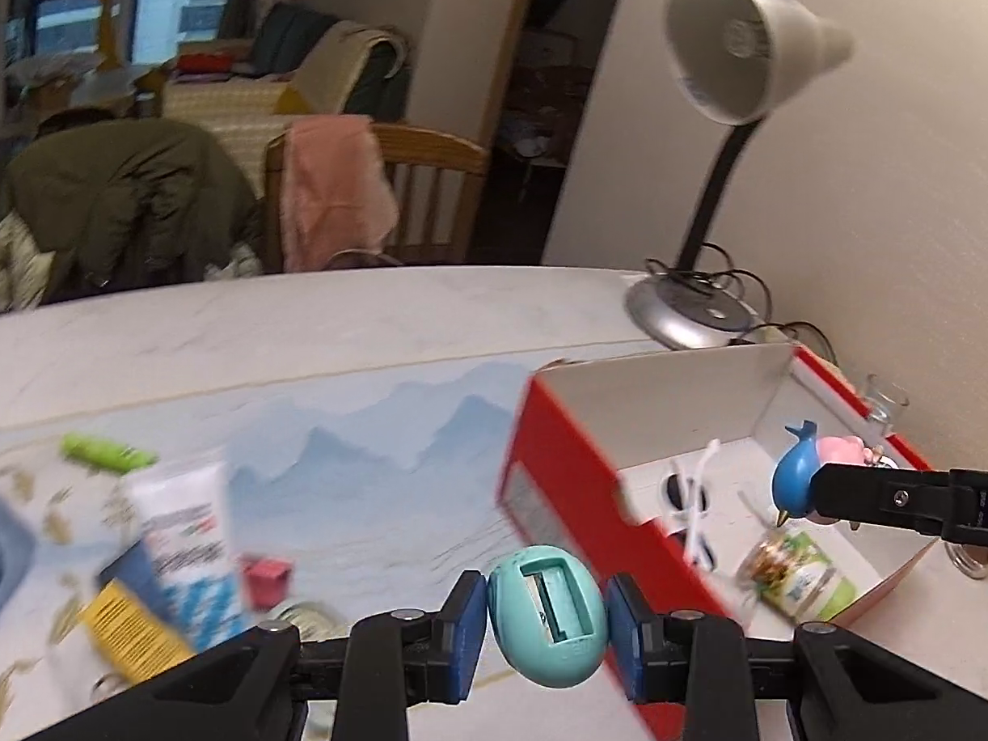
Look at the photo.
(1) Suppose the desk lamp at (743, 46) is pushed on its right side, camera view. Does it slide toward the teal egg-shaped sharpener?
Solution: Yes
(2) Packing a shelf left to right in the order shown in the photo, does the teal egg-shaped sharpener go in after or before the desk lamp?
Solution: Before
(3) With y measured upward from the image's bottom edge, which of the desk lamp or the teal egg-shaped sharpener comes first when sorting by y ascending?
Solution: The teal egg-shaped sharpener
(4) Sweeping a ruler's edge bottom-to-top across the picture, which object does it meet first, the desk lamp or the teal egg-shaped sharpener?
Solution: The teal egg-shaped sharpener
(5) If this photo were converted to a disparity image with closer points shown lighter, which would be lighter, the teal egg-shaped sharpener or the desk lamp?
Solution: The teal egg-shaped sharpener
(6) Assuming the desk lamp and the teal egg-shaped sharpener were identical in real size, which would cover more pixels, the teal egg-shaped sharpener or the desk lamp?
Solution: The teal egg-shaped sharpener
